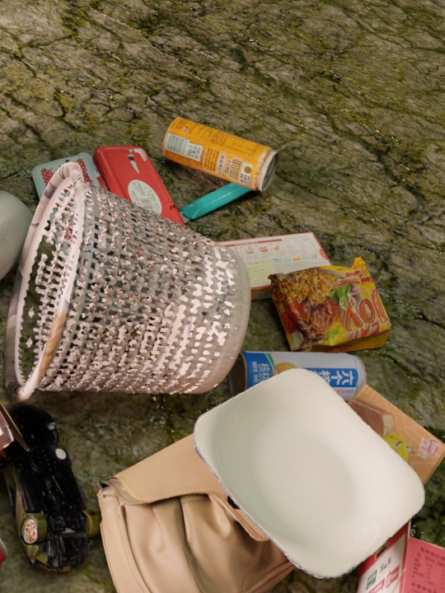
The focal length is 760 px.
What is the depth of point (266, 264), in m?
0.895
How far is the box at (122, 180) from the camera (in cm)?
91.3
